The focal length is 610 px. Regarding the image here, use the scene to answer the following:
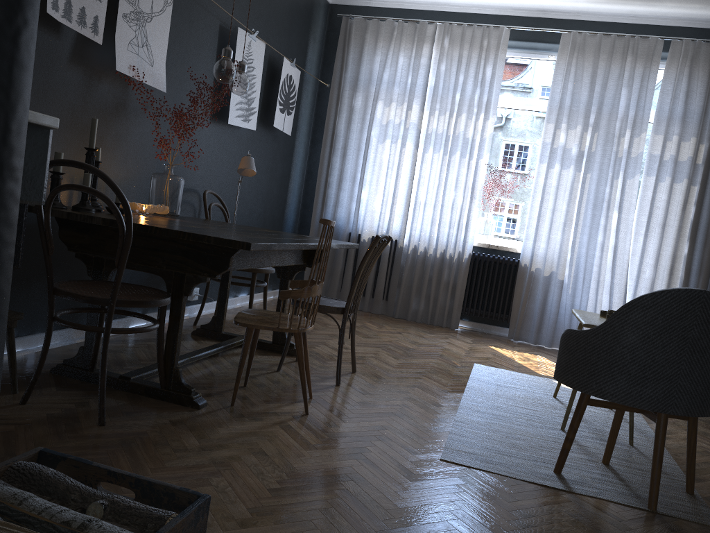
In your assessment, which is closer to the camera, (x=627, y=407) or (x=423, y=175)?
(x=627, y=407)

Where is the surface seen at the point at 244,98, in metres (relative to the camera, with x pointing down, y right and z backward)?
(-1.30, -0.81, -4.51)

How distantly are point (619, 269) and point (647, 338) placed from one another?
341cm

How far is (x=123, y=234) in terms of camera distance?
2154mm

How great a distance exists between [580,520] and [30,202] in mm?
1869

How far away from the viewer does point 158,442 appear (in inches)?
84.1

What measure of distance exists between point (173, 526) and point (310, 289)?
1.64 metres

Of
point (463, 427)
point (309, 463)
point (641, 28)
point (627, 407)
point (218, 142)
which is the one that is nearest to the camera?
point (309, 463)

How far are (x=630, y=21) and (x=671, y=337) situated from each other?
4307 millimetres

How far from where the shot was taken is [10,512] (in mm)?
969

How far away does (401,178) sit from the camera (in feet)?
19.3

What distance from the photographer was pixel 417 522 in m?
1.85

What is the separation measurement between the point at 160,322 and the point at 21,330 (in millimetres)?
891

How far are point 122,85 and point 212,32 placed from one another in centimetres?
103

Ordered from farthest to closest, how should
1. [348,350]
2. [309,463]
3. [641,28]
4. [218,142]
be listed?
[641,28] > [218,142] > [348,350] > [309,463]

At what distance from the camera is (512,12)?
566cm

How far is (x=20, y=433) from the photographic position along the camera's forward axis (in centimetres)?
204

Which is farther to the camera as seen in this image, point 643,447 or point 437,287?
point 437,287

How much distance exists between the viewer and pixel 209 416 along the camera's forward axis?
2475 millimetres

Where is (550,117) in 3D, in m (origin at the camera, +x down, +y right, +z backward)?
(-1.41, 1.74, -5.47)

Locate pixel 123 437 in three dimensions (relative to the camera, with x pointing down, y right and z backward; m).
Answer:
(0.56, -0.80, -2.13)

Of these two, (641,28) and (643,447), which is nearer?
(643,447)

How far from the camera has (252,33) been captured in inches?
175
